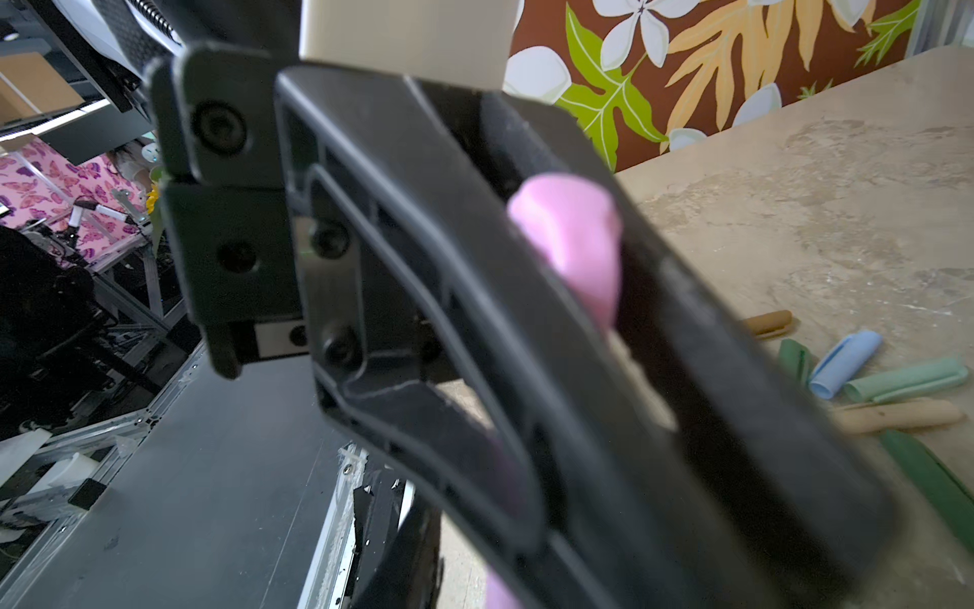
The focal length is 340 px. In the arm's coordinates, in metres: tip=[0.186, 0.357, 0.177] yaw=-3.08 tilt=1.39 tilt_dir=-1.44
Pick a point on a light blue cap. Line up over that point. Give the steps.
Light blue cap: pixel (846, 364)
Where the gripper would land: (482, 498)
Offset right in the image ~ 0.200 m
Offset up in the image ~ 0.108 m
Image right, in the arm's axes = (cos(yaw), sin(yaw)) = (cos(-3.08), sin(-3.08)) = (-0.998, -0.062)
Image up, in the arm's axes = (-sin(yaw), cos(yaw)) = (0.062, -0.998)
Move = offset right * image right + offset up * image up = 0.200 * (-0.998, -0.062) + 0.108 * (0.062, -0.998) = (-0.193, -0.120) m
Target = tip + move = (0.186, 0.357) + (-0.193, -0.120) = (-0.007, 0.237) m
Length of the move = sqrt((-0.193)**2 + (-0.120)**2) = 0.227 m
Lined up before moving (within 0.02 m)? 0.227 >= 0.02, so no
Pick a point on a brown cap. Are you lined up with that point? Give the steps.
Brown cap: pixel (767, 323)
Where the gripper would land: (482, 498)
Offset right in the image ~ 0.181 m
Offset up in the image ~ 0.154 m
Image right, in the arm's axes = (cos(yaw), sin(yaw)) = (cos(-3.08), sin(-3.08)) = (-0.998, -0.062)
Image up, in the arm's axes = (-sin(yaw), cos(yaw)) = (0.062, -0.998)
Move = offset right * image right + offset up * image up = 0.181 * (-0.998, -0.062) + 0.154 * (0.062, -0.998) = (-0.171, -0.165) m
Target = tip + move = (0.186, 0.357) + (-0.171, -0.165) = (0.015, 0.192) m
Length of the move = sqrt((-0.171)**2 + (-0.165)**2) = 0.238 m
Lined up (within 0.02 m)? 0.238 >= 0.02, so no
